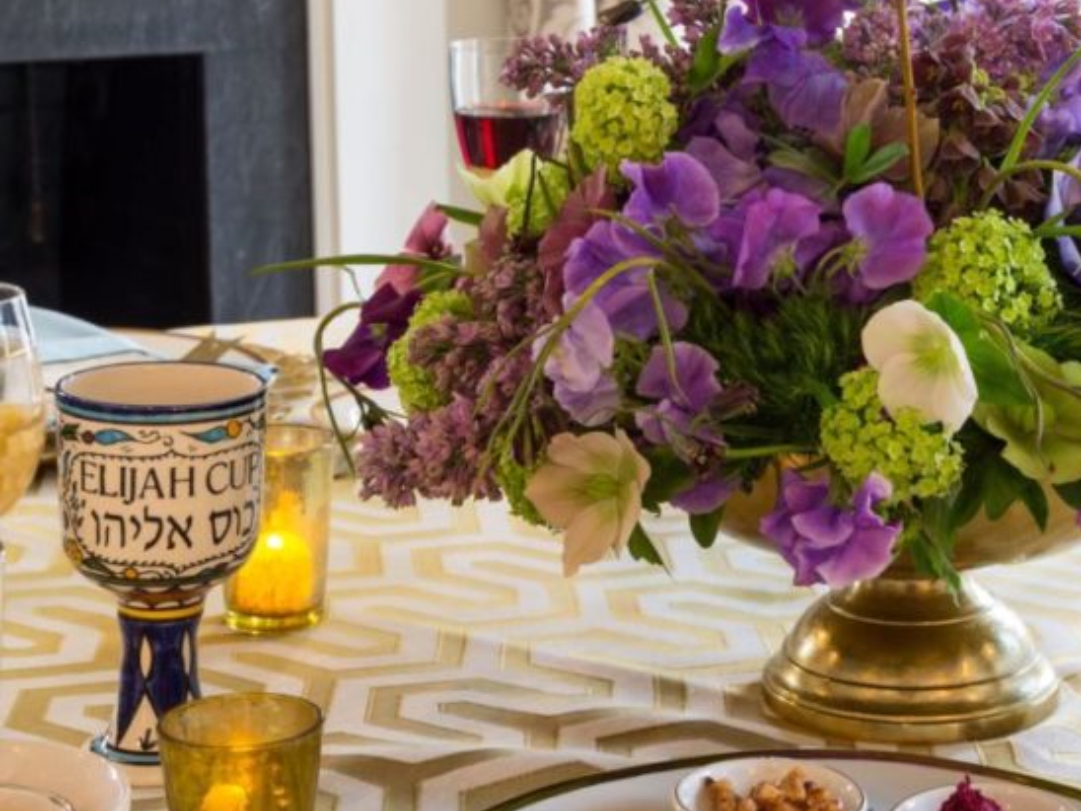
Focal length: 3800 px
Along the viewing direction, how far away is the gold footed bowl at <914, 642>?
5.3 feet
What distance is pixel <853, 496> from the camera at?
4.6 feet
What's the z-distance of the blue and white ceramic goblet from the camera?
5.0 feet
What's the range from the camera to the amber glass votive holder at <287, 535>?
5.7 feet
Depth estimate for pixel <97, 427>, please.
5.0 feet
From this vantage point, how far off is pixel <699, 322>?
4.8 feet
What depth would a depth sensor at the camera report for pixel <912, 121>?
4.7 feet
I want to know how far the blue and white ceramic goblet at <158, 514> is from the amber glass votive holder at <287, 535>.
0.7 feet
